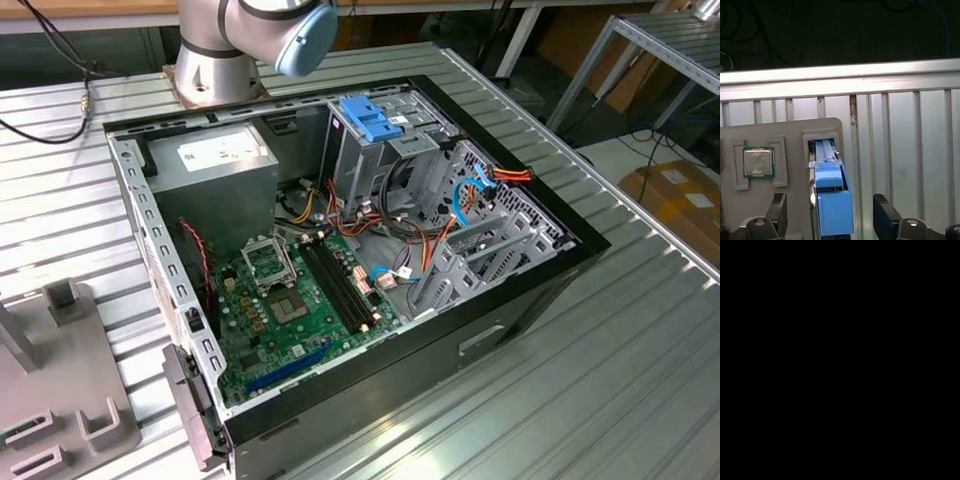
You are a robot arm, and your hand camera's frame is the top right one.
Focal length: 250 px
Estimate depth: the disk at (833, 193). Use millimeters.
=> It's about 149 millimeters away.
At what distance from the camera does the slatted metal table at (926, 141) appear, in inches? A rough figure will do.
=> I'd estimate 12 inches.
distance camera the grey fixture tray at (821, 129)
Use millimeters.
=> 298 millimeters.
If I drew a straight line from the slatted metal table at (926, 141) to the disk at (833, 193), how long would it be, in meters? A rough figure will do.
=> The distance is about 0.21 meters.
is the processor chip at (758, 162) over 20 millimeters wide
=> yep
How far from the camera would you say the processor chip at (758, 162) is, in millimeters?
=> 287 millimeters or so.
